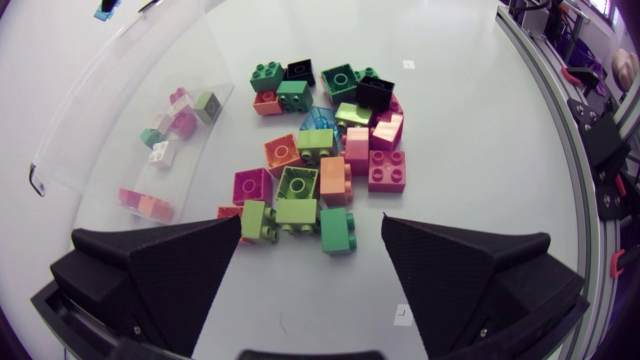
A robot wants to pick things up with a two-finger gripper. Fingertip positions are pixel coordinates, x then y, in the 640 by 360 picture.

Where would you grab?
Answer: [[319, 266], [365, 210]]

